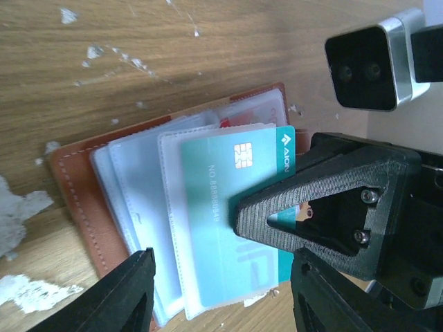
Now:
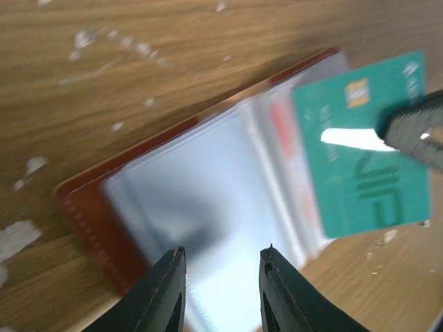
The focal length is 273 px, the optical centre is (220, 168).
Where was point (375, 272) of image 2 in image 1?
hidden
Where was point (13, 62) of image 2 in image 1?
[40, 67]
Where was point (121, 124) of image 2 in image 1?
[117, 120]
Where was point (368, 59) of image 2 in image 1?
[308, 81]
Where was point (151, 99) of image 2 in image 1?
[141, 102]
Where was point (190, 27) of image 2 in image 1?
[172, 48]
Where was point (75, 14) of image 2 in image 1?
[88, 33]
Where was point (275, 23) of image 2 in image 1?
[237, 48]
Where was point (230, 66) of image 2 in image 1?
[202, 80]
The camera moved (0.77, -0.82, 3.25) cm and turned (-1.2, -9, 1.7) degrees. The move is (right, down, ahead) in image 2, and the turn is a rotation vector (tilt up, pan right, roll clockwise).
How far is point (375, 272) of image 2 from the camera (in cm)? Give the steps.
Match in image 1: hidden, so can't triangulate
Estimated depth ≈ 20.6 cm
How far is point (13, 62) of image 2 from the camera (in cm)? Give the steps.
Match in image 1: (40, 67)
Lens distortion: small
With the camera's turn undone = (40, 67) rotated by (1.2, 9, -1.7) degrees = (92, 74)
Disparity in x = 92 - 13 = 79 px
Pixels from centre = 92 - 220 = -128 px
Depth = (focal length · move right - pixels from centre · move ahead) / disparity = (273 · 0.77 - (-128) · 3.25) / 79 = (210.21 - (-416)) / 79 = 626.21 / 79 = 7.9 cm
